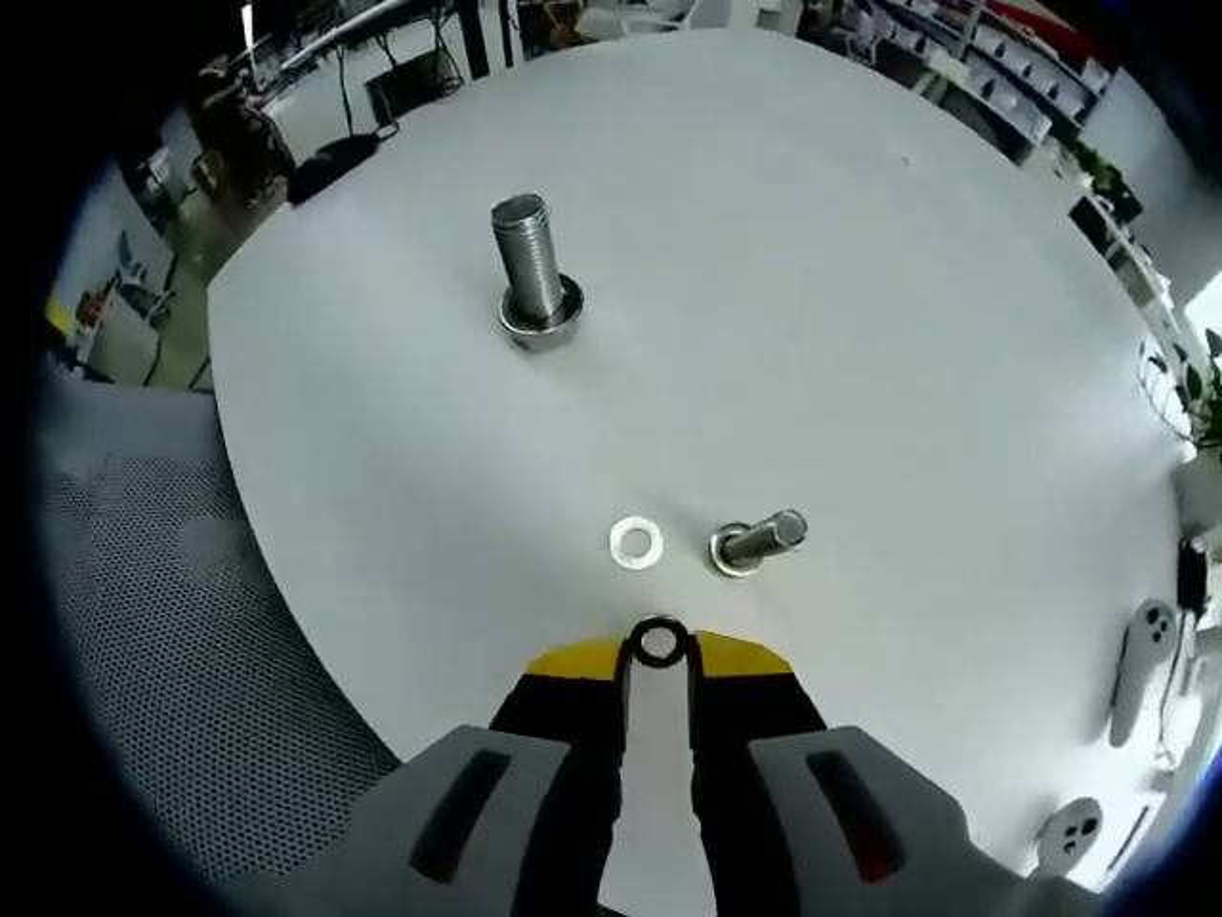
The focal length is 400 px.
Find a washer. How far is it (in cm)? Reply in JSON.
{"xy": [634, 524], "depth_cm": 14.7}
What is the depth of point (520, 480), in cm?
15.1
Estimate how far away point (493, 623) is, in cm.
13.3
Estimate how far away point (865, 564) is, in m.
0.143
